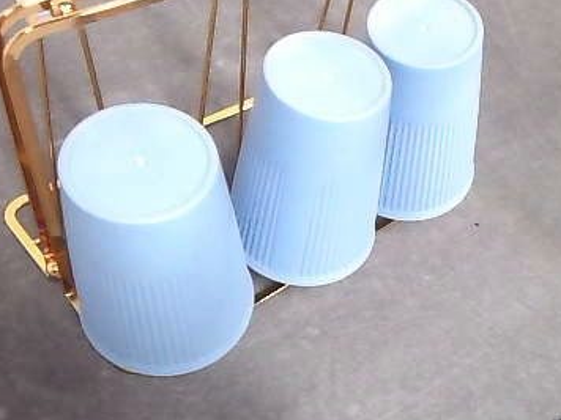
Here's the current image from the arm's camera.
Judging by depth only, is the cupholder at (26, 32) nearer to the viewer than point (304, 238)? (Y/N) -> Y
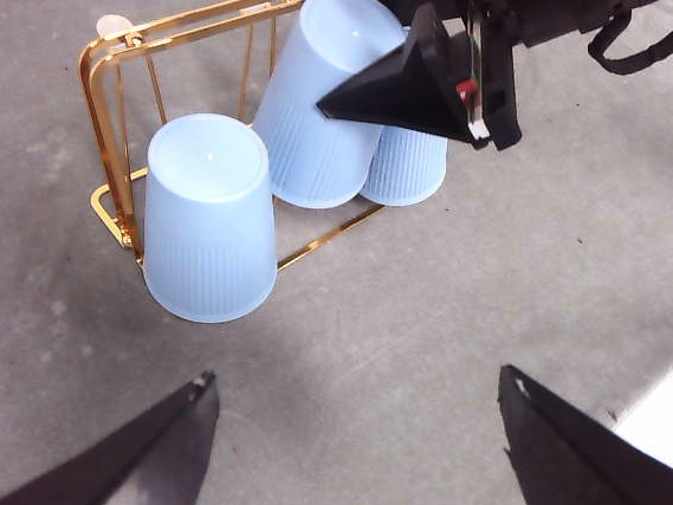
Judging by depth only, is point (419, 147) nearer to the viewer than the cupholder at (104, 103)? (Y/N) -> N
